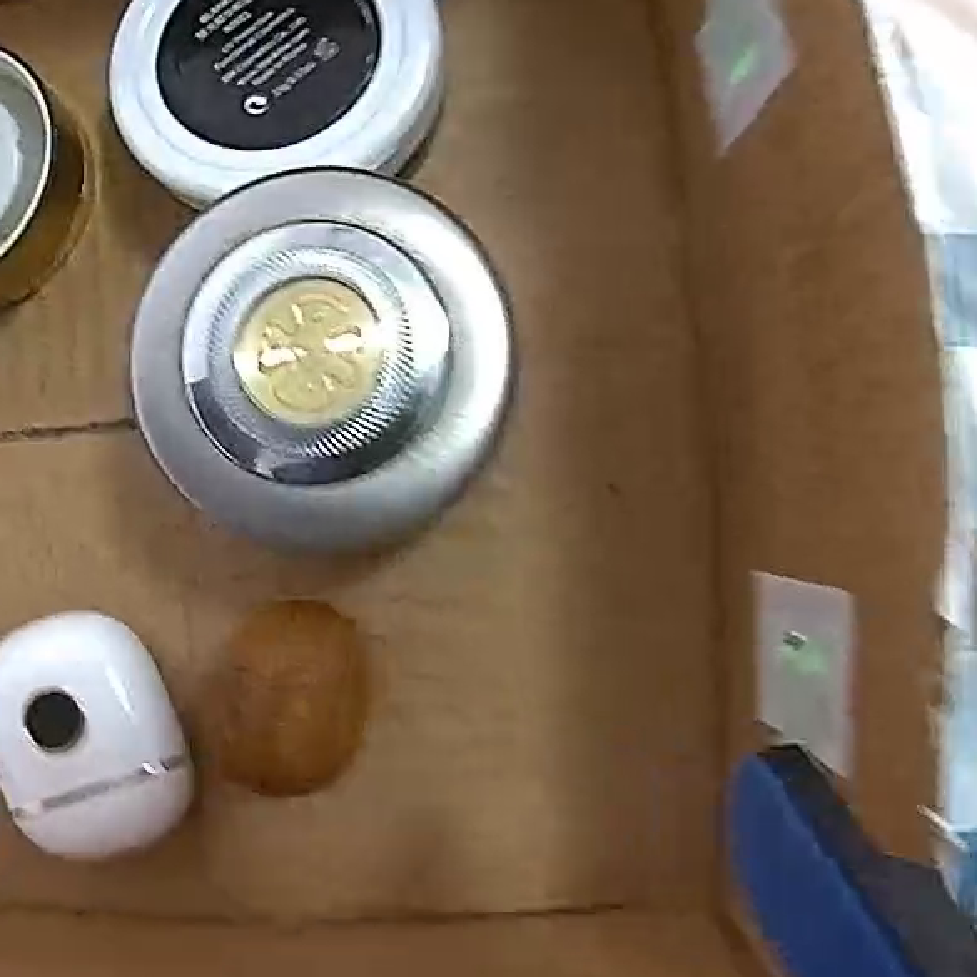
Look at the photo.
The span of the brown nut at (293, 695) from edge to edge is 3.5 centimetres.
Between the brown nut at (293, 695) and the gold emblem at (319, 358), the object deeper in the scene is the brown nut.
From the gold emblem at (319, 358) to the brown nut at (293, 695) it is 7.2 centimetres.
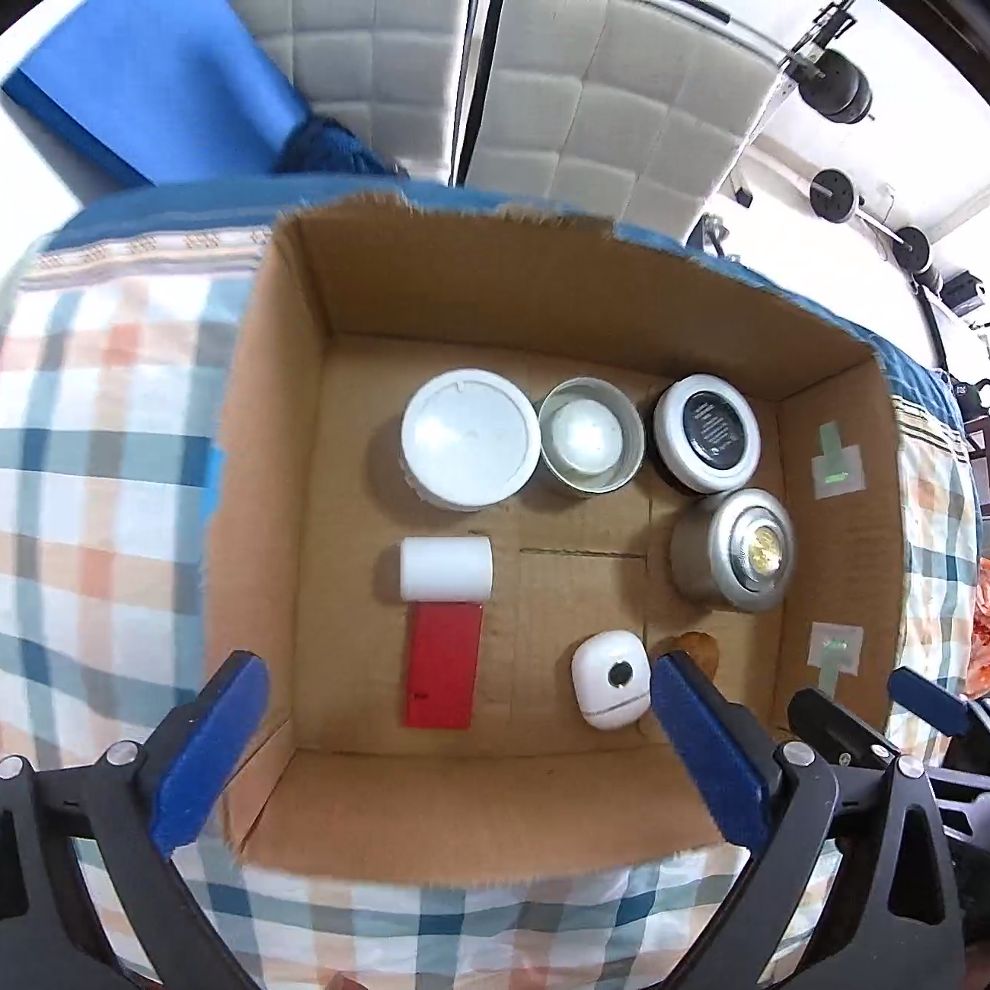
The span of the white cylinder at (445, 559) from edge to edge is 4.4 centimetres.
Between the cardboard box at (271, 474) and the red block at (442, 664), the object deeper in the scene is the red block.
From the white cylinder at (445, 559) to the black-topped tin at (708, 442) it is 16.8 centimetres.
